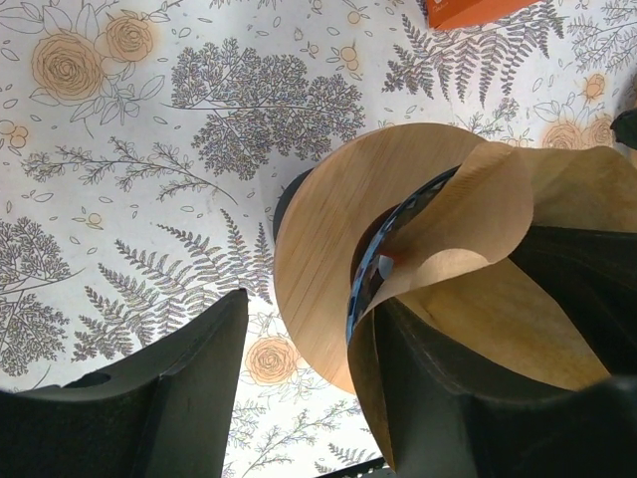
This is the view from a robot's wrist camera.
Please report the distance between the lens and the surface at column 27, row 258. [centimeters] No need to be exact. approx. 27 centimeters
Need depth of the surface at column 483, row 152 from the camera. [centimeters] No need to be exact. approx. 11 centimeters
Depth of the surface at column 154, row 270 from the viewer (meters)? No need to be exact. approx. 0.29 meters
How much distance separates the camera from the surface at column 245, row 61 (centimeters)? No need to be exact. approx. 28 centimeters
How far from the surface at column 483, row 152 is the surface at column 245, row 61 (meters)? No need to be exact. approx. 0.22 meters
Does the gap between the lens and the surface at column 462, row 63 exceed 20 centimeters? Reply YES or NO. YES
